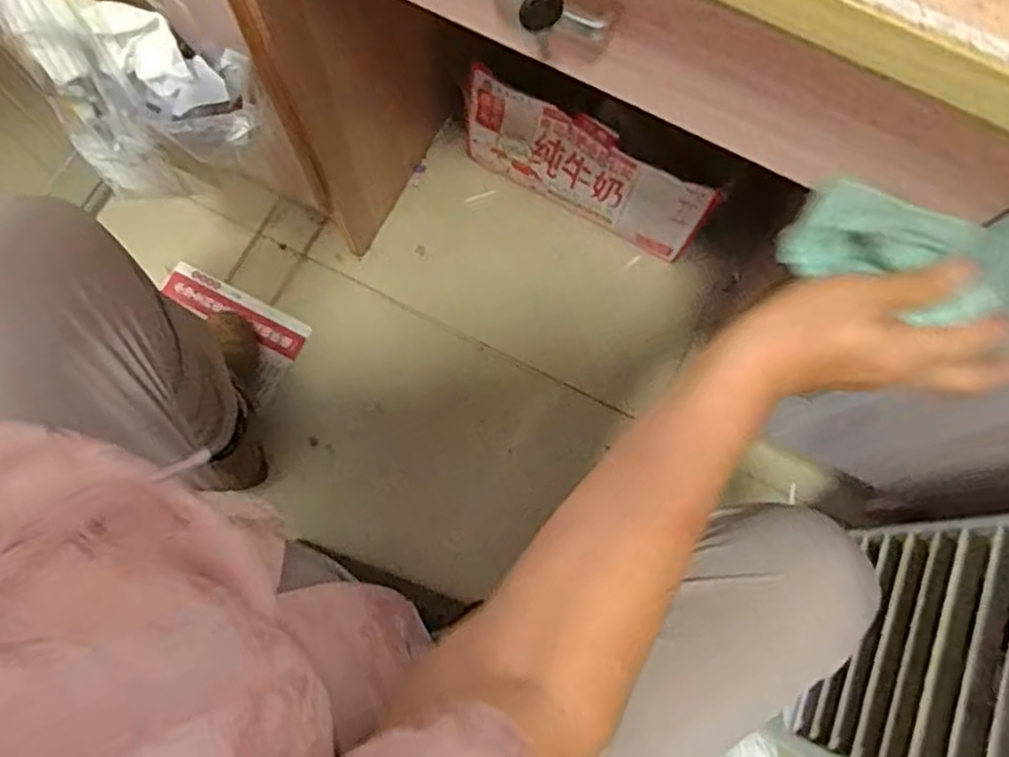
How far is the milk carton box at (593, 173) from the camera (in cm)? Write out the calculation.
Edge pixels: (464, 101), (701, 225)
True size ≈ 35.0 cm
Apparent size = √((701 - 464)² + (225 - 101)²) = 267 px
Focal length ≈ 690 px
Distance = focal length · true size / apparent size = 690 · 35.0 / 267 = 90.4 cm
